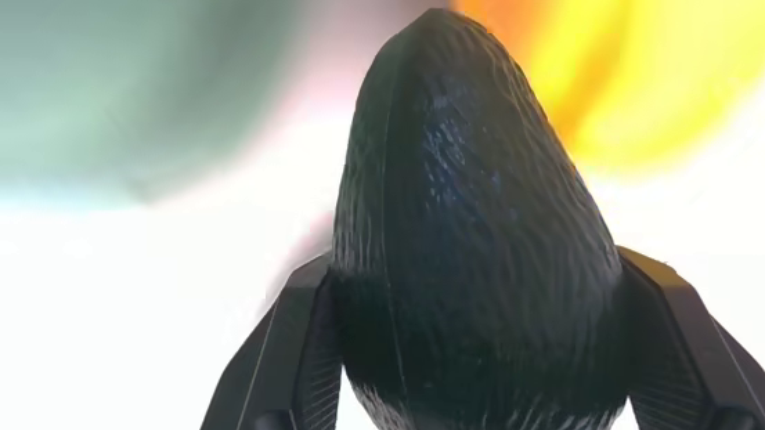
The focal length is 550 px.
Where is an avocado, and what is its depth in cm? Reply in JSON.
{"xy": [477, 279], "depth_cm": 9.5}
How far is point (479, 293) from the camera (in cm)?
9.5
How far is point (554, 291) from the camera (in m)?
0.099
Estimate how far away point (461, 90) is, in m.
0.096
